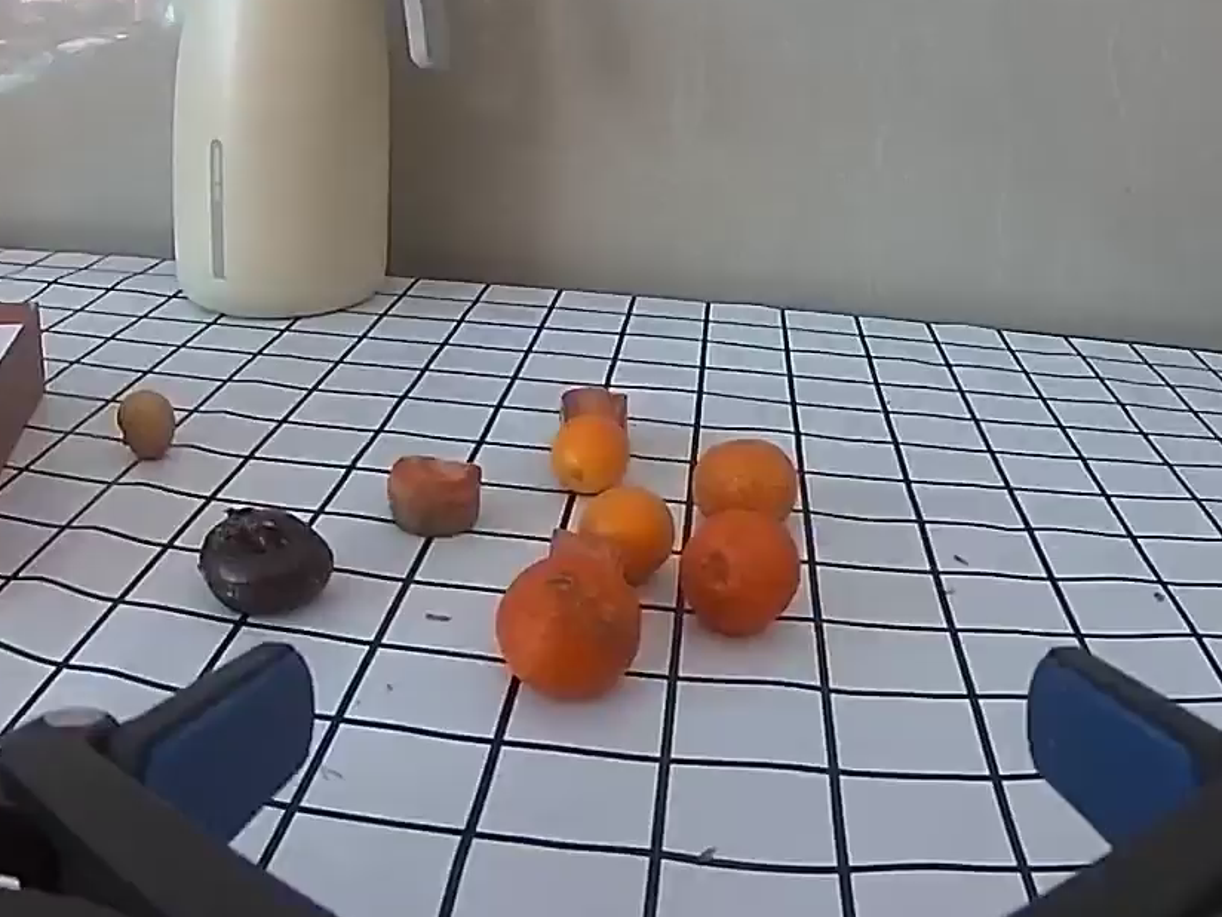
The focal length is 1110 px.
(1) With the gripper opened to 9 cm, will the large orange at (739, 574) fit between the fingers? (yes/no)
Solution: Yes.
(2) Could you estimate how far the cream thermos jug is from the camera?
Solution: About 57.0 cm.
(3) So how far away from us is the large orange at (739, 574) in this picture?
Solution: About 35.0 cm.
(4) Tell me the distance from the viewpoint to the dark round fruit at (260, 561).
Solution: About 34.2 cm.
